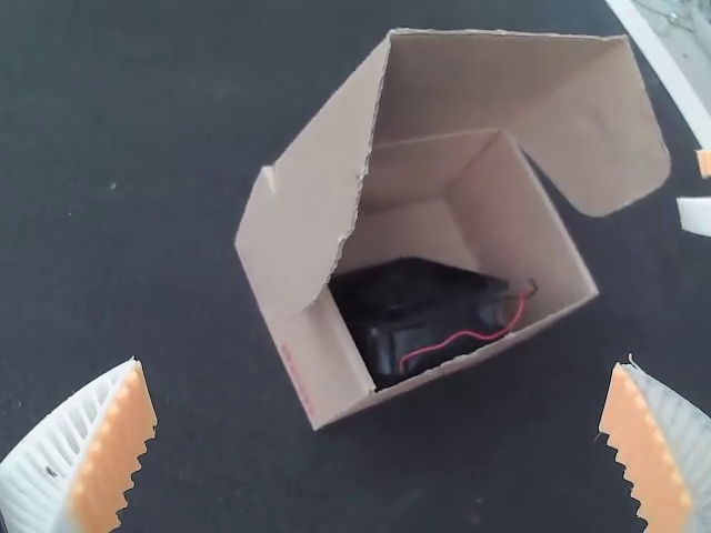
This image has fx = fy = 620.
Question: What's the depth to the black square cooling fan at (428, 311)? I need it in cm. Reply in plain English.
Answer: The black square cooling fan at (428, 311) sits 30.9 centimeters from the camera.

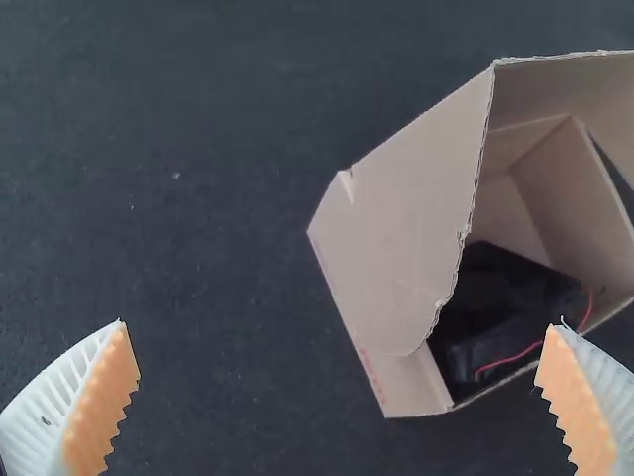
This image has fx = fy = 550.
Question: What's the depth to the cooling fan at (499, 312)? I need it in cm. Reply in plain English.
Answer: The cooling fan at (499, 312) sits 27.3 centimeters from the camera.

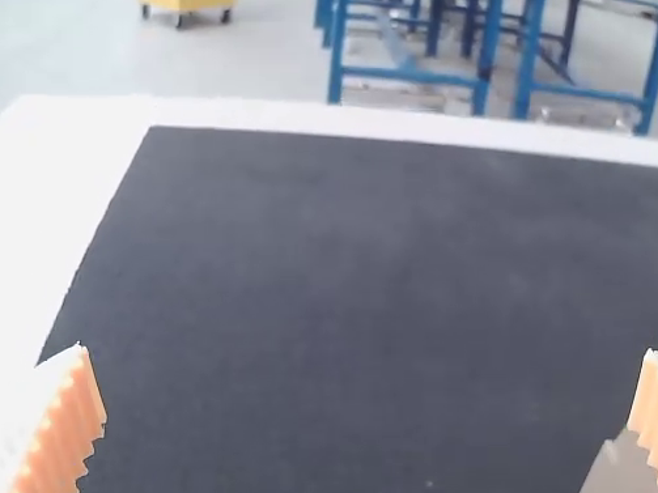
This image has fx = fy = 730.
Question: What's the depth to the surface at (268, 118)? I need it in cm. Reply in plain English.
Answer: The surface at (268, 118) sits 100.5 centimeters from the camera.

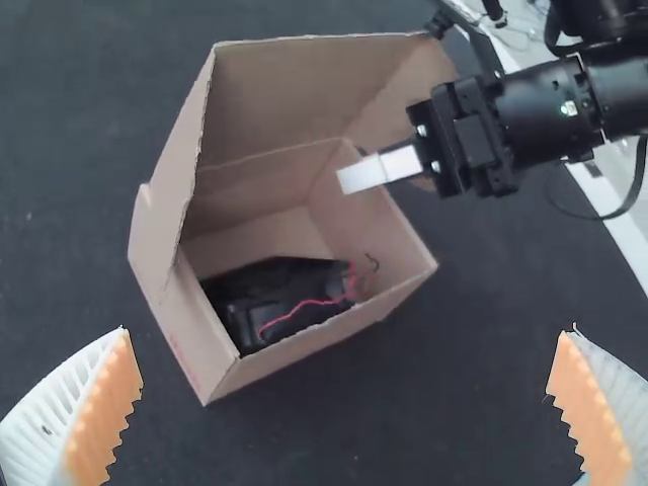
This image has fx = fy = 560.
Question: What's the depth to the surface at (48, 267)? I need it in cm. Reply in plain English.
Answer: The surface at (48, 267) sits 35.7 centimeters from the camera.

